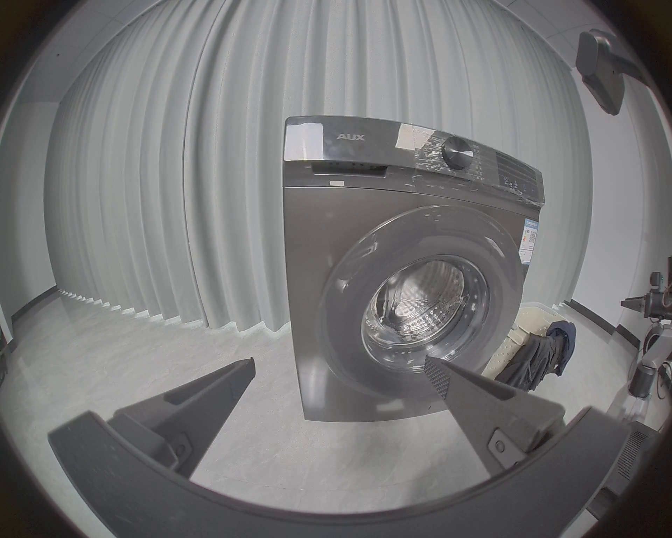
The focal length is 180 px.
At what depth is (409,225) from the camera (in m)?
0.27

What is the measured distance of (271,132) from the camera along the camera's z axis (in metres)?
0.68

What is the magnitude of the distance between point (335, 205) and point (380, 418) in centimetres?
67.5

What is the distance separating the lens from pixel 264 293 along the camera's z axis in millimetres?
919

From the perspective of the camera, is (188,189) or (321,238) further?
(188,189)

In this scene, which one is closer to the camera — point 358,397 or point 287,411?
point 358,397

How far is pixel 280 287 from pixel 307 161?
0.77m

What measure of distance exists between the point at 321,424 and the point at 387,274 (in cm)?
59.2

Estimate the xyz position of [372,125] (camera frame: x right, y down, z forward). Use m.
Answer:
(0.061, -0.234, 0.248)

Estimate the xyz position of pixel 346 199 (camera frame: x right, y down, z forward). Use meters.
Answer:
(0.018, -0.114, 0.288)

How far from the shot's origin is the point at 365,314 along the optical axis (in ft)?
1.13

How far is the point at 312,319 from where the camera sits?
366 mm

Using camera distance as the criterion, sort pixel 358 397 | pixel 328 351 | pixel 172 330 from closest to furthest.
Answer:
pixel 328 351 → pixel 358 397 → pixel 172 330

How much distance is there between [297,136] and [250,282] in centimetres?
84.2

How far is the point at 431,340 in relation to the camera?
18.42 inches

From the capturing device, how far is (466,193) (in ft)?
0.90

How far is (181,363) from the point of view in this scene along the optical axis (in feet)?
2.21
